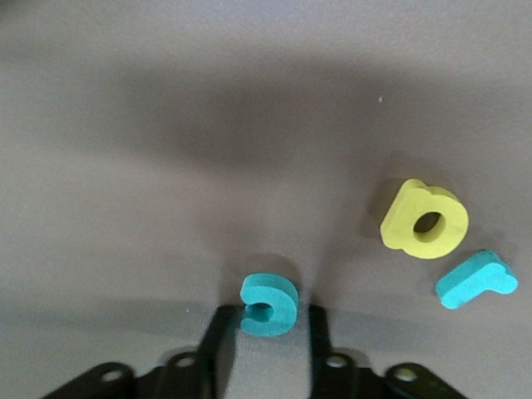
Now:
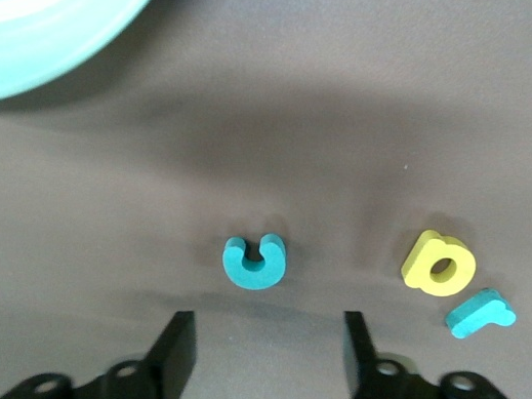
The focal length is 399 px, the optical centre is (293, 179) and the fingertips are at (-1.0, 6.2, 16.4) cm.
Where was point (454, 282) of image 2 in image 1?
[443, 242]
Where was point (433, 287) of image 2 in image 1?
[417, 248]
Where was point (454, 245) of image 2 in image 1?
[442, 196]
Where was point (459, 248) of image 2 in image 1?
[448, 200]
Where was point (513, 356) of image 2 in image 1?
[515, 329]
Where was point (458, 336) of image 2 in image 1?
[450, 307]
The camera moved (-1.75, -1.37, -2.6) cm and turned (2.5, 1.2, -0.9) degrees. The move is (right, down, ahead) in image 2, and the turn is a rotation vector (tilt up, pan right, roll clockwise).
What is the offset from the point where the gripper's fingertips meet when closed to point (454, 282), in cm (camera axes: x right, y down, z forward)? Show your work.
In image 1: (443, 242)
Lens distortion: small
With the camera's turn undone = (443, 242) rotated by (-2.5, -1.2, 0.9) degrees = (434, 262)
Shift in x = 434 − 454 = -20 px
Pixels from centre = 434 − 293 = 141 px
Depth = (focal length × move right − pixels from centre × move ahead) / shift = (399 × (-1.75) − 141 × (-2.6)) / (-20) = (-698.25 − (-366.6)) / (-20) = -331.65 / (-20) = 16.6 cm
Right of the camera = (x − centre x) × depth / focal length = (454 − 293) × 16.6 / 399 = 6.7 cm
Down from the camera = (y − centre y) × depth / focal length = (282 − 179) × 16.6 / 399 = 4.3 cm
Offset = (right, down, depth) − fingertips = (6.7, 4.3, 16.6) − (-1.0, 6.2, 16.4) = (7.7, -1.9, 0.2) cm
Between the fingers? no
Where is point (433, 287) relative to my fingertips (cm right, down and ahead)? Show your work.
In image 1: (417, 248)
Lens distortion: small
With the camera's turn undone = (417, 248) rotated by (-2.5, -1.2, 0.9) degrees = (408, 267)
Shift in x = 408 − 433 = -25 px
Pixels from centre = 408 − 293 = 115 px
Depth = (focal length × move right − pixels from centre × move ahead) / shift = (399 × (-1.75) − 115 × (-2.6)) / (-25) = (-698.25 − (-299)) / (-25) = -399.25 / (-25) = 16.0 cm
Right of the camera = (x − centre x) × depth / focal length = (433 − 293) × 16.0 / 399 = 5.6 cm
Down from the camera = (y − centre y) × depth / focal length = (287 − 179) × 16.0 / 399 = 4.3 cm
Offset = (right, down, depth) − fingertips = (5.6, 4.3, 16.0) − (-1.0, 6.2, 16.4) = (6.6, -1.9, -0.4) cm
Between the fingers? no
